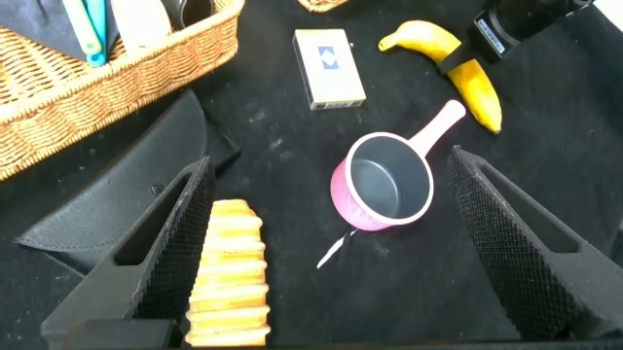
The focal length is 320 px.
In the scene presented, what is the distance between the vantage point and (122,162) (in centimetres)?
23.8

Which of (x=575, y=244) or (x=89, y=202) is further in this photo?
(x=89, y=202)

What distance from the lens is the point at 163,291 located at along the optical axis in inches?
3.10

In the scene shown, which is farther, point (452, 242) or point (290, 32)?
point (290, 32)

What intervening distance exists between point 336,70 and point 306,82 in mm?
37

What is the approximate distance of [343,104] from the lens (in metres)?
0.351

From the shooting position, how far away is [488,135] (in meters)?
0.400

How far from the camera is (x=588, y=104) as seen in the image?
1.538 feet

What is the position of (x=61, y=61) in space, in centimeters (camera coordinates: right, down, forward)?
(-23.0, -10.6, 29.4)

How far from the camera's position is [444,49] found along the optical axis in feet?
1.289

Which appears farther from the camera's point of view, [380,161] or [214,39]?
[380,161]

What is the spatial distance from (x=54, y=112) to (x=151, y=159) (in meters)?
0.078

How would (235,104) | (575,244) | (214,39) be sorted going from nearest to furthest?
(575,244), (214,39), (235,104)

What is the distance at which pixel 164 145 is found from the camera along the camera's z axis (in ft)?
0.837

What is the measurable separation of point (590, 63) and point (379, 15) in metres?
0.371

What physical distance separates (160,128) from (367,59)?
261mm

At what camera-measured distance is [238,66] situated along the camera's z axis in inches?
13.41

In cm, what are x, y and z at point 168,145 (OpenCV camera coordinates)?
(-11.2, -2.3, 25.8)

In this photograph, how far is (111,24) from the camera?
292mm

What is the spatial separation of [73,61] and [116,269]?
313 millimetres

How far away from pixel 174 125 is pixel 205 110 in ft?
0.185

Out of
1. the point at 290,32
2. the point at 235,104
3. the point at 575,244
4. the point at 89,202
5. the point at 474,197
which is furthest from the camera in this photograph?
the point at 290,32

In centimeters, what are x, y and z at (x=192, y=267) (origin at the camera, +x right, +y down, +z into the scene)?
(-3.6, 3.0, 9.9)
